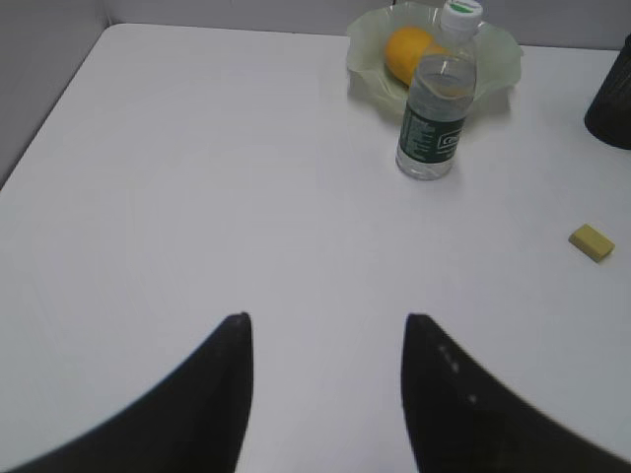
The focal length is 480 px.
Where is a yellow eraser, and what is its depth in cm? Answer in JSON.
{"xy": [586, 238], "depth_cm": 44.5}
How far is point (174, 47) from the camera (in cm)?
65.8
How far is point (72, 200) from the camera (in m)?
0.467
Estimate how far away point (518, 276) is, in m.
0.427
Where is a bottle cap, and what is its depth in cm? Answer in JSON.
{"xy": [460, 17], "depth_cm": 38.6}
